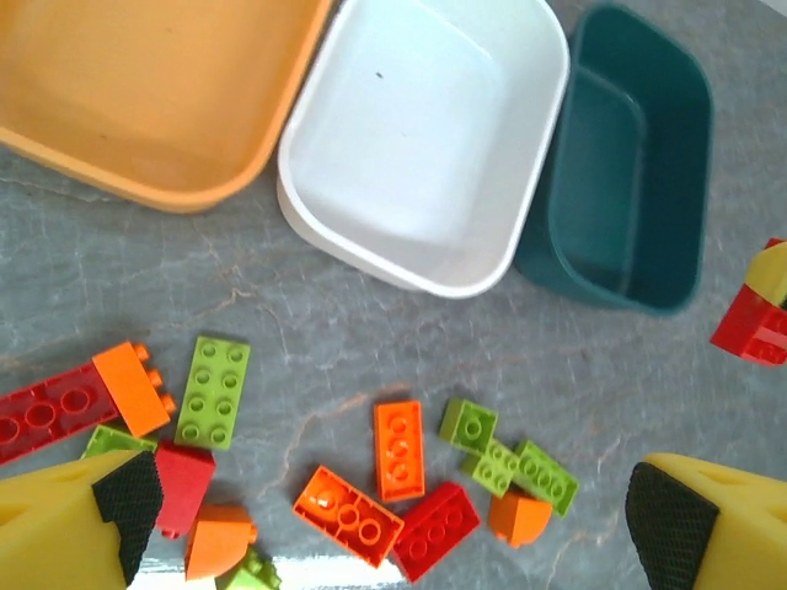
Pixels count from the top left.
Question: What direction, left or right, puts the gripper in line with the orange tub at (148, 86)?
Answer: left

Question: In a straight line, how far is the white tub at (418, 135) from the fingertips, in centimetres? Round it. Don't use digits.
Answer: thirty-two centimetres

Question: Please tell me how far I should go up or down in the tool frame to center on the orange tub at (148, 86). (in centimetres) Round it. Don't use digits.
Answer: up six centimetres

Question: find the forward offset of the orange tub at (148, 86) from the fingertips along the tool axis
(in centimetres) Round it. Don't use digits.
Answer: twenty-five centimetres

